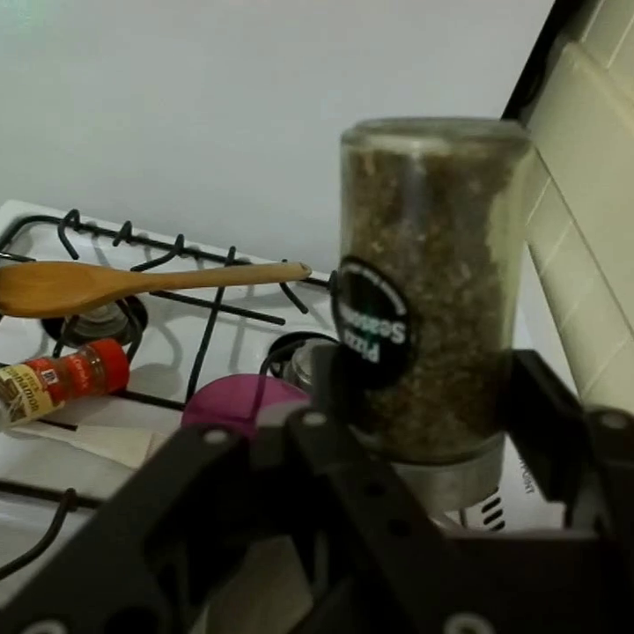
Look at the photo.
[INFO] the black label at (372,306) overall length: 2.9 cm
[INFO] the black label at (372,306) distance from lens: 14.2 cm
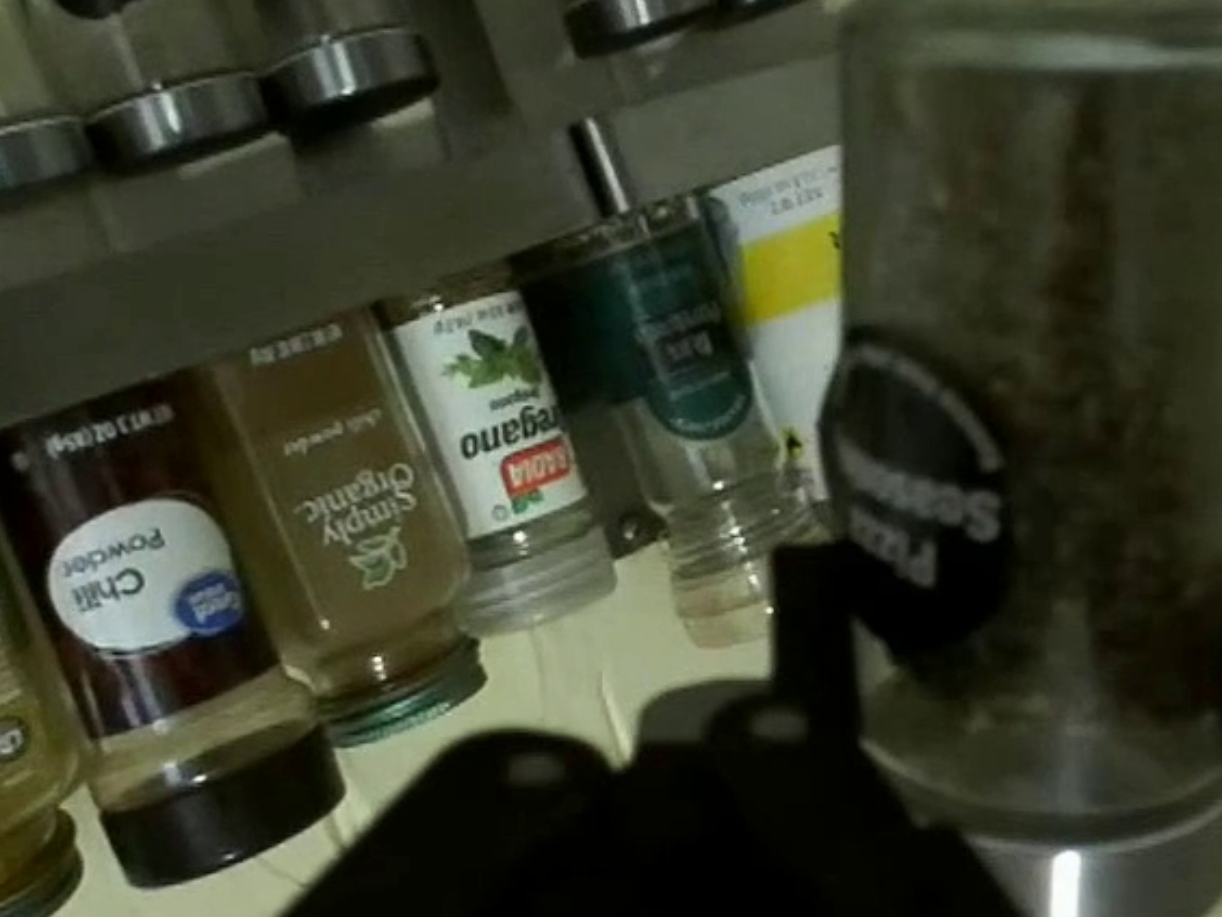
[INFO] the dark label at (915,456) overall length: 2.8 cm
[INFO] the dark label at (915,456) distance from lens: 14.0 cm
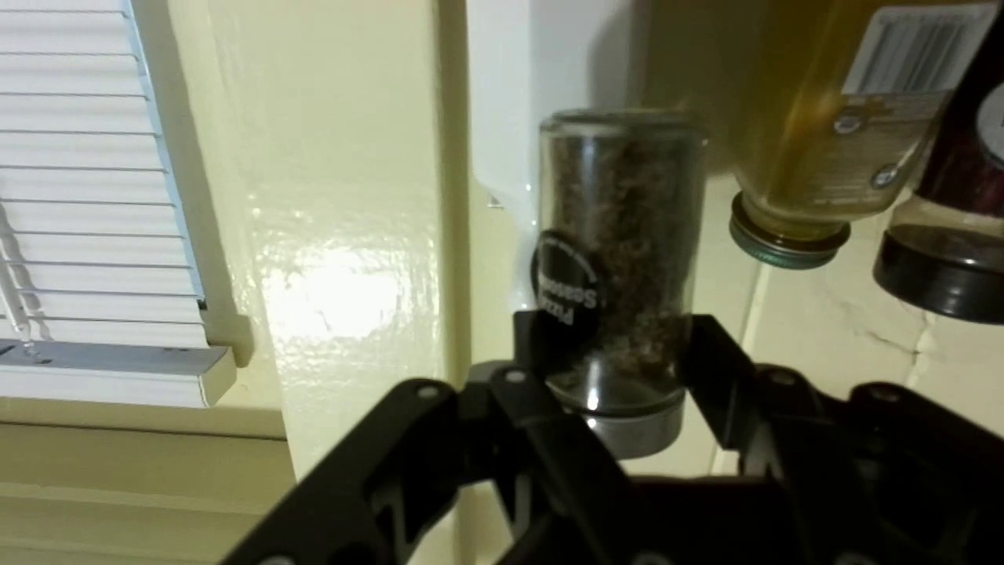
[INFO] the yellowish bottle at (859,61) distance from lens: 15.9 cm
